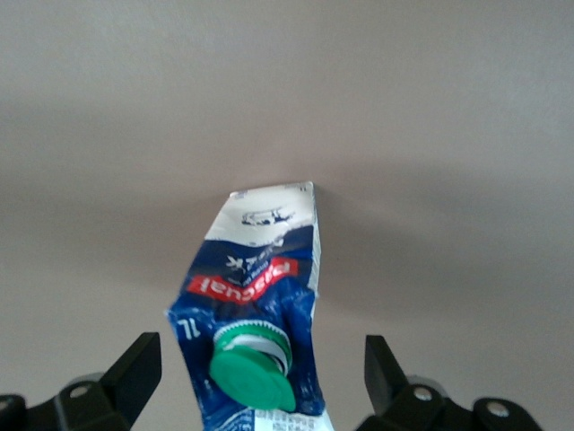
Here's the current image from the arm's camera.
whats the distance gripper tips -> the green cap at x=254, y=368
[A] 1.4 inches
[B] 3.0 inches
A
